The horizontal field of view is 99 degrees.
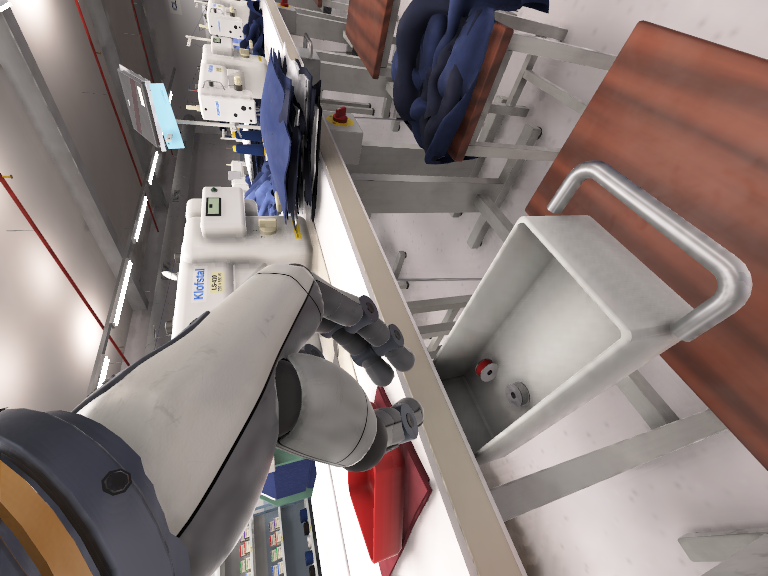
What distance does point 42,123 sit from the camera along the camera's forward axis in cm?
410.5

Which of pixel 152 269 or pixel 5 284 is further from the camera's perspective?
pixel 152 269

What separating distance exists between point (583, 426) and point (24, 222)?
5573 mm

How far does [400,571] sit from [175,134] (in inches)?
59.96

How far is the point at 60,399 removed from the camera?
162.16 inches

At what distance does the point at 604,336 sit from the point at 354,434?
0.195 m

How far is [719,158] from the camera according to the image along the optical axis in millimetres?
309

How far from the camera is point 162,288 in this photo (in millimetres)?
6451

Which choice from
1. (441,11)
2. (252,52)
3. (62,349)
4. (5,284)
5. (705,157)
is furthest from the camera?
(62,349)

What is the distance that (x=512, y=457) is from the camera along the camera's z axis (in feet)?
4.282

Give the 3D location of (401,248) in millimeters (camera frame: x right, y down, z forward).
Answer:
(112, -253, 2124)

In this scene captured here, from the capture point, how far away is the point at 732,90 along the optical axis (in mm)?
297

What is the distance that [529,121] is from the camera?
1083 mm

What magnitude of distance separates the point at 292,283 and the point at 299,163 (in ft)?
1.535

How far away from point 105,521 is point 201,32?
1367.4 centimetres

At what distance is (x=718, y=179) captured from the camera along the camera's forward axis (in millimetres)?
311

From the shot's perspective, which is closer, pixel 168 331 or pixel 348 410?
pixel 348 410

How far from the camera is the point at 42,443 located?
0.170 feet

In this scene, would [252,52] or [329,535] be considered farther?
[252,52]

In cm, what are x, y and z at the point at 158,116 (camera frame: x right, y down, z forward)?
(-83.3, -63.4, 122.4)

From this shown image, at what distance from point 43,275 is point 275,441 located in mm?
5684

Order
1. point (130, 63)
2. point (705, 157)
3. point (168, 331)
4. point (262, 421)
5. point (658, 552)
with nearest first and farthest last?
point (262, 421) < point (705, 157) < point (168, 331) < point (658, 552) < point (130, 63)

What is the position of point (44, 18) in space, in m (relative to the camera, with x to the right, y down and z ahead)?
(-4.662, -3.701, 4.548)
